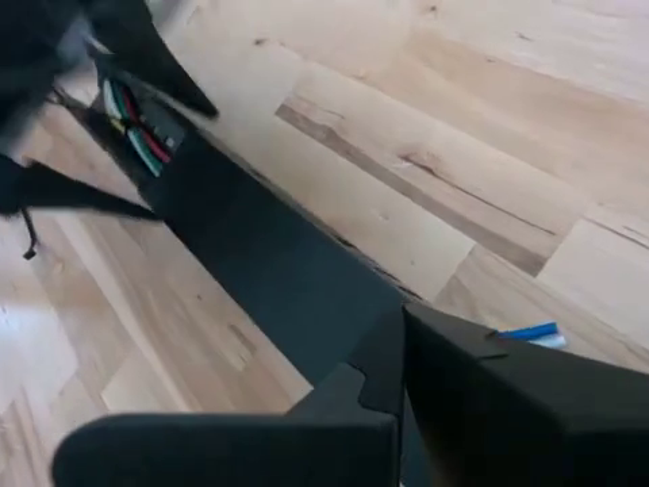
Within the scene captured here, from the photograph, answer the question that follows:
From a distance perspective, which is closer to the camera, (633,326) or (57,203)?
(633,326)

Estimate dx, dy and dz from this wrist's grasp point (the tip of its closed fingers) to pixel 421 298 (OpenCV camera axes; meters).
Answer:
(0.028, 0.008, 0.103)

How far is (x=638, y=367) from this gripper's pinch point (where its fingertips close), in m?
0.117

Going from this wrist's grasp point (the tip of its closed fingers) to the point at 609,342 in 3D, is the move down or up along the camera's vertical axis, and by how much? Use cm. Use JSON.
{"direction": "down", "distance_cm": 2.1}

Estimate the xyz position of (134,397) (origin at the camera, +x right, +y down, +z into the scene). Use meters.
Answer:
(-0.122, 0.099, 0.290)

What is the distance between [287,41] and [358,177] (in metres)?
0.132

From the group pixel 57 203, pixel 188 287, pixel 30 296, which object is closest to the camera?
pixel 57 203

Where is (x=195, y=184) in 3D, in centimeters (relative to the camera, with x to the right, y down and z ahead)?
(-6.9, -3.2, 24.2)

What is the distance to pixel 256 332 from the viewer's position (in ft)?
0.840

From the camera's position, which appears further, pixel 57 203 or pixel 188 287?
pixel 188 287

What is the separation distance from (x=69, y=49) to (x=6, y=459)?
0.298 m

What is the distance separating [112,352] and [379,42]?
273 millimetres

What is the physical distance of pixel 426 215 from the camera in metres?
0.220

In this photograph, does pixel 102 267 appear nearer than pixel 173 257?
No

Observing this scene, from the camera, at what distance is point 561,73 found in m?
0.204

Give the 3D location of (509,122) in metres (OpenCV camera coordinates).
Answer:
(0.092, -0.060, 0.211)

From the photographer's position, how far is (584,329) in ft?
0.558

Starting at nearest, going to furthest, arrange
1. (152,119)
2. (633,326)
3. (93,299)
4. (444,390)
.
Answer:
(444,390), (633,326), (152,119), (93,299)

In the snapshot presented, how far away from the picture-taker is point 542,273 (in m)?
0.184

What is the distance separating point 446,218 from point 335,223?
0.209 feet

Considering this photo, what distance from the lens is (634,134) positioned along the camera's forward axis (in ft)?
0.590

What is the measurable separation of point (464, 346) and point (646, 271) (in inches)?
5.64

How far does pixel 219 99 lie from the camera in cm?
33.3

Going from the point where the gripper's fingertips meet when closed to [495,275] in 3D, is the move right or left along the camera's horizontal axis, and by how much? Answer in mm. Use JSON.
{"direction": "right", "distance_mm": 59}

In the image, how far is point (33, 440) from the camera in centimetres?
33.1

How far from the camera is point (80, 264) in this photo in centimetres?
36.2

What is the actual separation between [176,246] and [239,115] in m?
0.102
